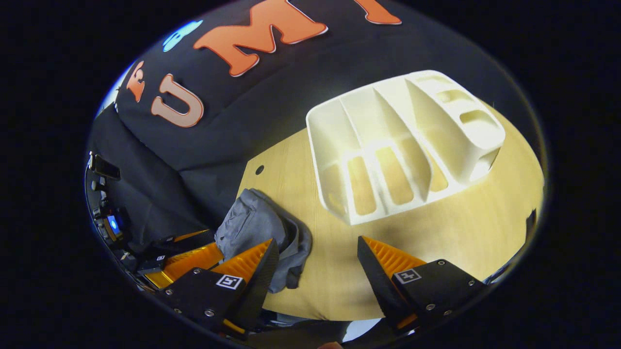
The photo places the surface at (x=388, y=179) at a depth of 0.300 m.
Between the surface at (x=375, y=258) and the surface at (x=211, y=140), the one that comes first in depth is the surface at (x=375, y=258).
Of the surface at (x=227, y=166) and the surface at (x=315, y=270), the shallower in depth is the surface at (x=315, y=270).
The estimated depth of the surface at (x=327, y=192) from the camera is 0.248 m.
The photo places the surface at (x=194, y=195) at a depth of 0.808 m.
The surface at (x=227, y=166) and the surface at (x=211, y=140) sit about 0.213 m from each other.
